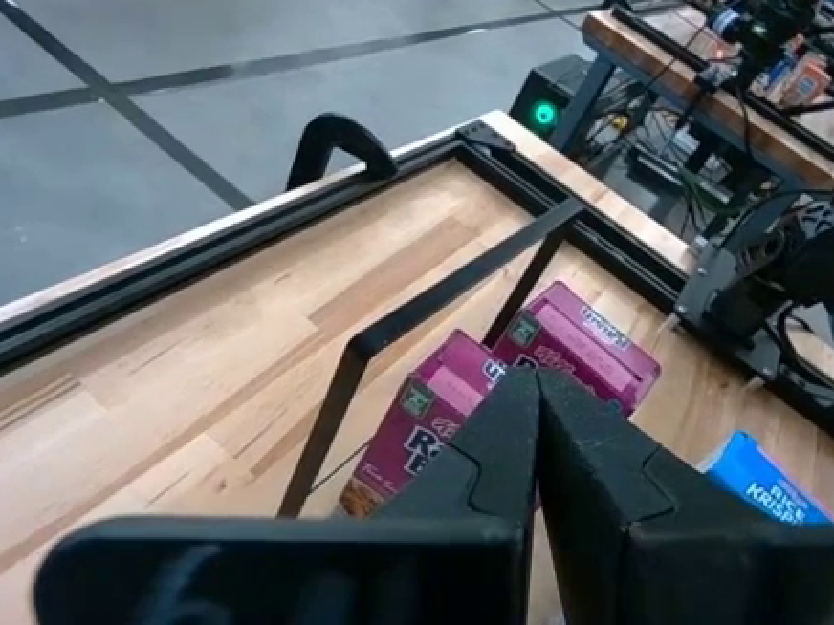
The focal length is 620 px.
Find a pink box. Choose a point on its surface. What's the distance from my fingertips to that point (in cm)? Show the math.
Where the fingertips would meet: pixel (541, 398), depth: about 11.0 cm
Pink box: pixel (559, 335), depth: about 30.7 cm
Ahead = object depth - fingertip depth = 30.7 - 11.0 = 19.7 cm
Right of the fingertips: about 2.7 cm
Down from the fingertips: about 0.3 cm
Distance = sqrt(ahead^2 + right^2 + down^2) = sqrt(19.7^2 + 2.7^2 + 0.3^2) = 19.9 cm
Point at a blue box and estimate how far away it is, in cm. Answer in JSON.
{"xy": [741, 467], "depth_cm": 29.4}
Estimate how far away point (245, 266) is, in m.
0.48
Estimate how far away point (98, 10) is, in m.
2.31
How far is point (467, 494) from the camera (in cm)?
6.2
